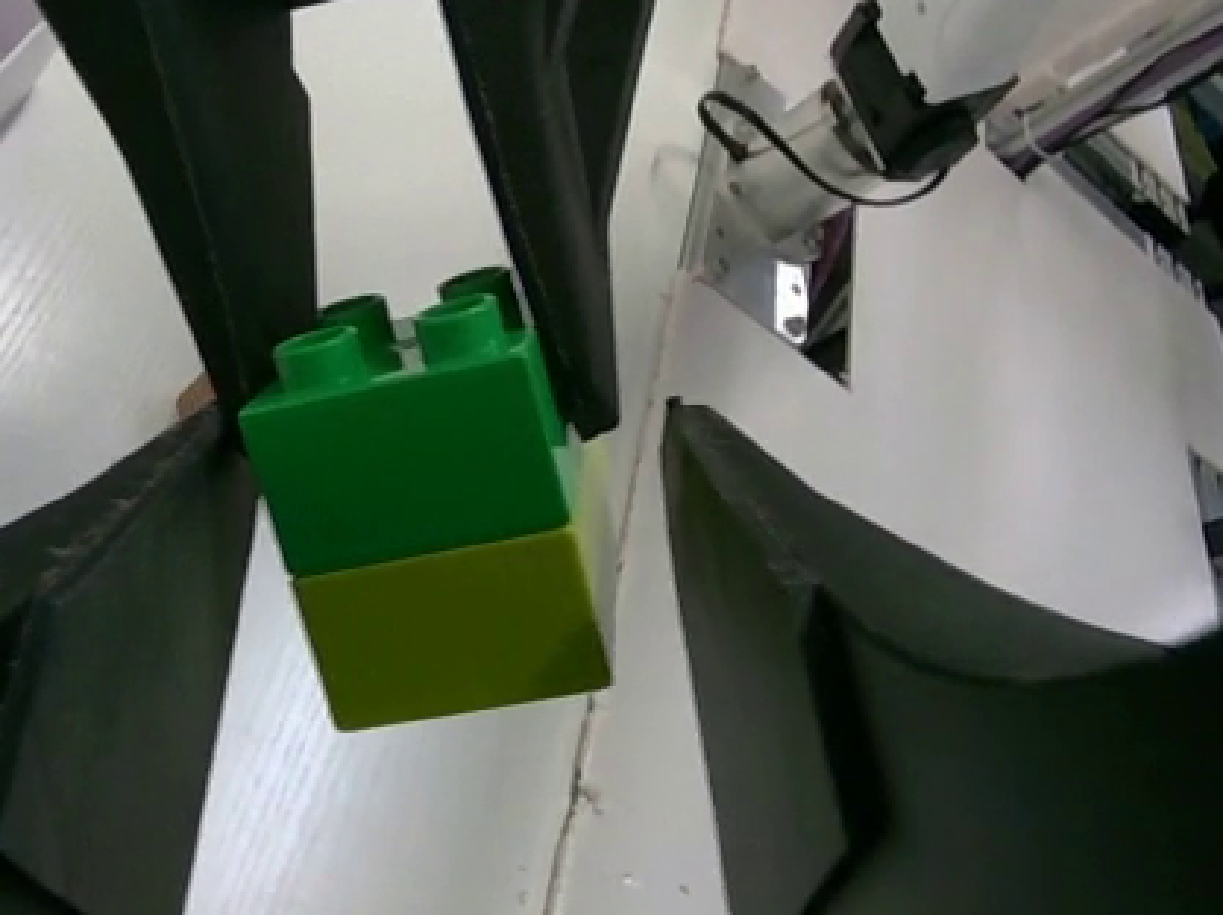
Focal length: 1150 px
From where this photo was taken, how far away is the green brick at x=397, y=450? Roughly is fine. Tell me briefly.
Looking through the camera, the green brick at x=397, y=450 is about 117 mm away.

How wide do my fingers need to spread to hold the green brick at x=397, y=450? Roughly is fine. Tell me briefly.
Measured across, the green brick at x=397, y=450 comes to 32 mm.

